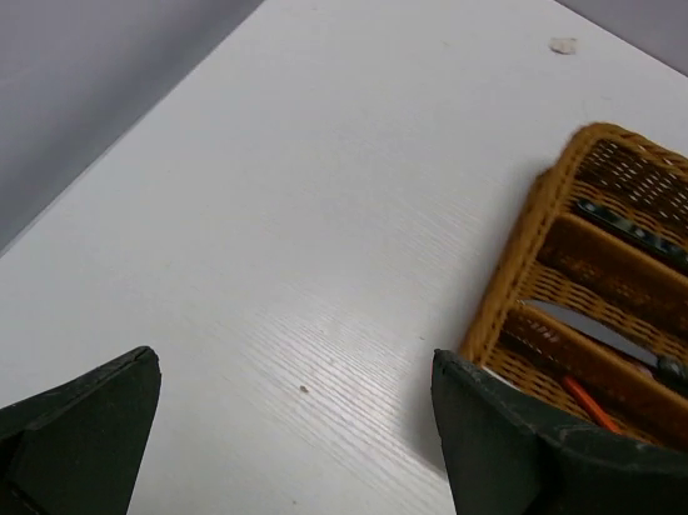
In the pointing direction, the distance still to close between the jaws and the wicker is 20 cm.
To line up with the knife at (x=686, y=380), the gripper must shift right.
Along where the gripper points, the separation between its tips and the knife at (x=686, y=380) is 11 cm.
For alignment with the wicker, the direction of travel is right.
